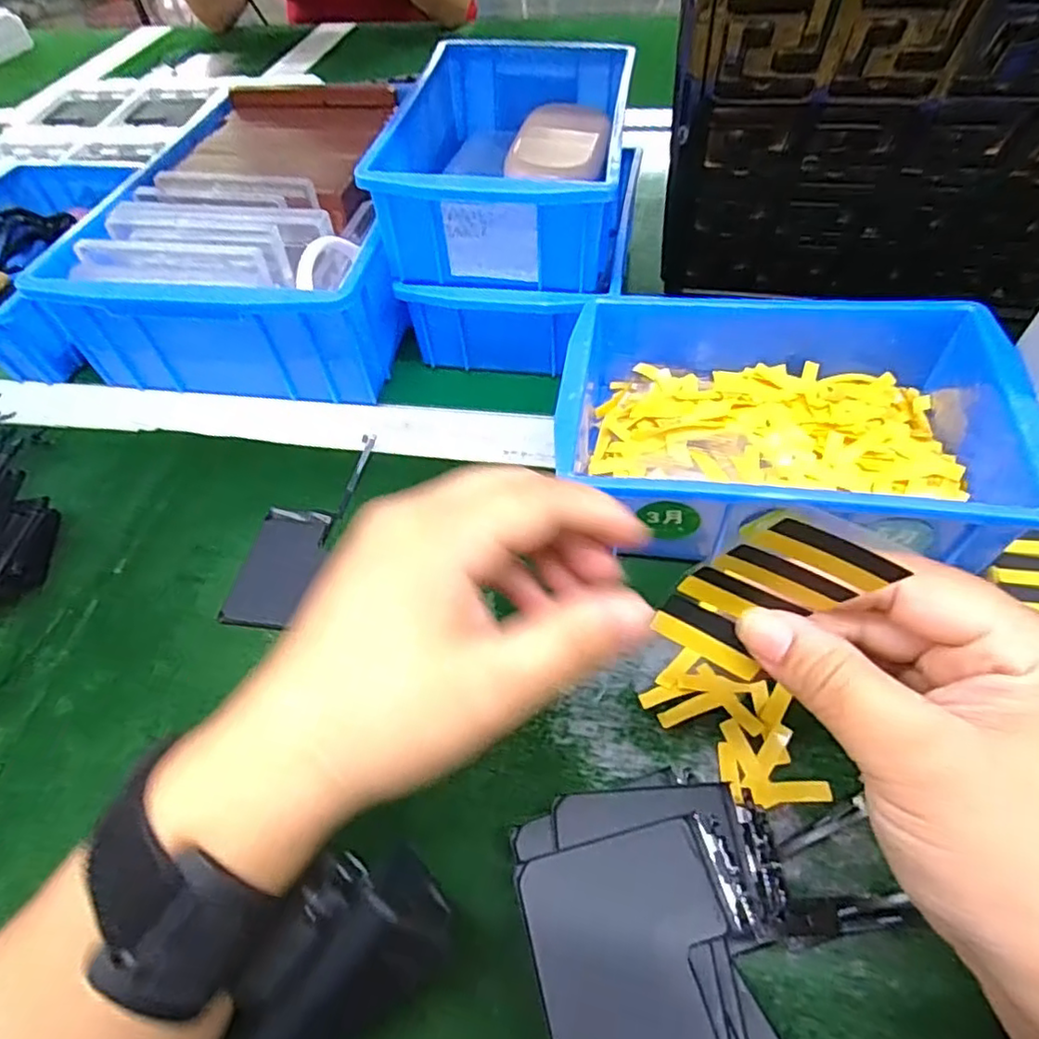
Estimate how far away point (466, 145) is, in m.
0.354
